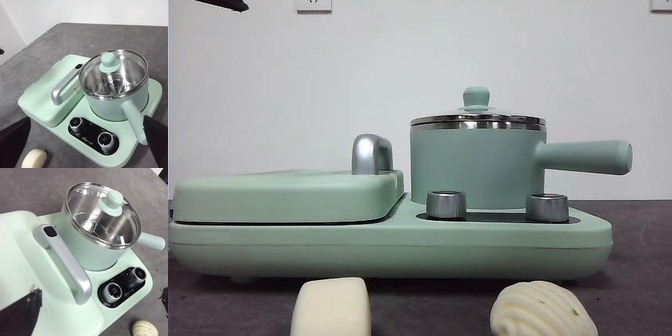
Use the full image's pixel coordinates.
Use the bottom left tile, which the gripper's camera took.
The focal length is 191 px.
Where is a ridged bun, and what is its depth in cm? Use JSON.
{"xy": [146, 333], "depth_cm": 38.7}
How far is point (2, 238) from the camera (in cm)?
30.2
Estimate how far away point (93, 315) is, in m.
0.290
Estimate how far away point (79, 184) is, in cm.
36.7
